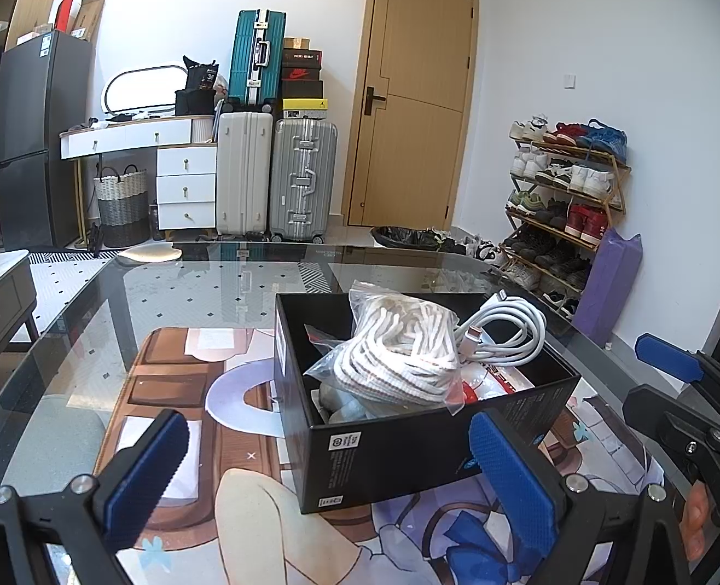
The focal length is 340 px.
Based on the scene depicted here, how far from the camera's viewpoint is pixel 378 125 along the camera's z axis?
2209 mm

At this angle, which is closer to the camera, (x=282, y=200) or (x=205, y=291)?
(x=205, y=291)

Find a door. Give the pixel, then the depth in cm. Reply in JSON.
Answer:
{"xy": [414, 92], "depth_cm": 215.1}

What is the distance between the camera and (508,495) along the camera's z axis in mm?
73

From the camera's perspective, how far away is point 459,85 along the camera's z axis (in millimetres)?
2193

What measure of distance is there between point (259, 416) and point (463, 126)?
8.946 ft

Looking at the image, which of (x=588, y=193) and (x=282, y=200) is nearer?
(x=588, y=193)

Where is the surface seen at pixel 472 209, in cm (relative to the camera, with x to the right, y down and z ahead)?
(87.6, -64.1, 244.9)

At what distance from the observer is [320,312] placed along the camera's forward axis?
0.763 ft

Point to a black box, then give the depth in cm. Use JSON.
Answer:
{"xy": [420, 415], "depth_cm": 13.7}

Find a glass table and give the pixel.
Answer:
[59, 322]

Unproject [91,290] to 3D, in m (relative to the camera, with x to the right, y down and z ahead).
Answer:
(-0.340, -0.009, 0.330)

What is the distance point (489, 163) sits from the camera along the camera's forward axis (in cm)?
220.9

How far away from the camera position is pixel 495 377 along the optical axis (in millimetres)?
204

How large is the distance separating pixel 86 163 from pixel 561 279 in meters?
2.826

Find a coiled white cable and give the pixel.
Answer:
(507, 333)

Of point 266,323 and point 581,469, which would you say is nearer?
point 581,469

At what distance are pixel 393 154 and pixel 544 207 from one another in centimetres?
118.8

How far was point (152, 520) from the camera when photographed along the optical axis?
120 millimetres

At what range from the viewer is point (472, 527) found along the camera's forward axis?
0.151 meters

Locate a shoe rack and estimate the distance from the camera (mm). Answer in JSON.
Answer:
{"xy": [568, 196], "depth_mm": 1421}

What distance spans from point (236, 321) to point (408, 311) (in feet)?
0.656
